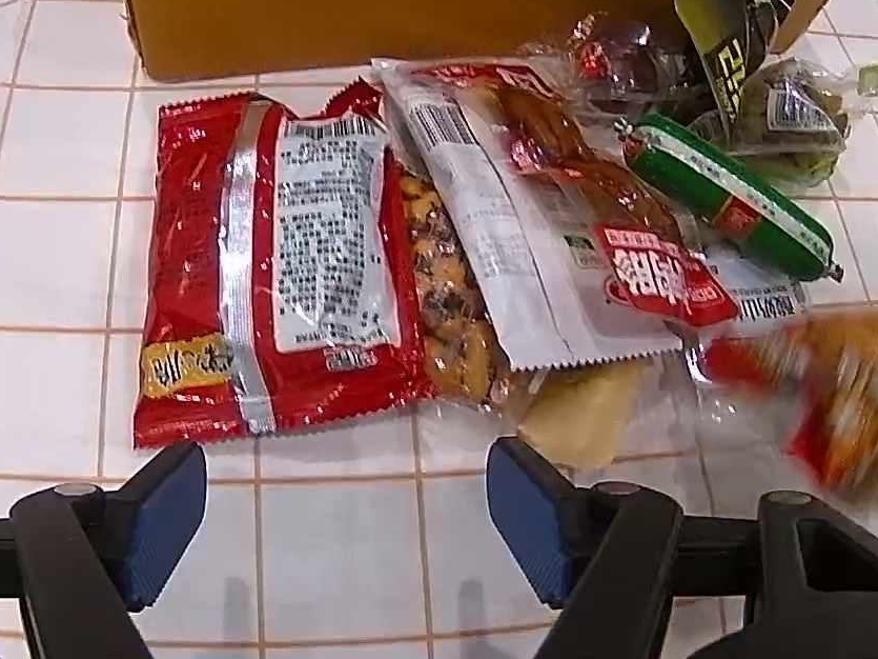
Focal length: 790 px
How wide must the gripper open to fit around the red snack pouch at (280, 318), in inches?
Somewhere near 3.2 inches.
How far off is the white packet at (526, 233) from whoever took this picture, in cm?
Looks like 22.8 centimetres.
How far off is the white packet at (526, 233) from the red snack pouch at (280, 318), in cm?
7.6 centimetres or so.
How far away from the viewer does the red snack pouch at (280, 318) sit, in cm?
It's roughly 21.7 centimetres from the lens.
